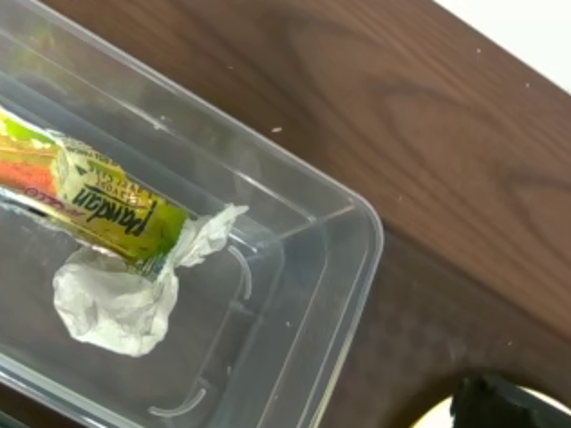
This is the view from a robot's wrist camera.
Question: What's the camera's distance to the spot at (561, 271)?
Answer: 17.5in.

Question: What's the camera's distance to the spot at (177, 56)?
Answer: 14.4in.

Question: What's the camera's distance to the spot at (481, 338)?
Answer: 15.8in.

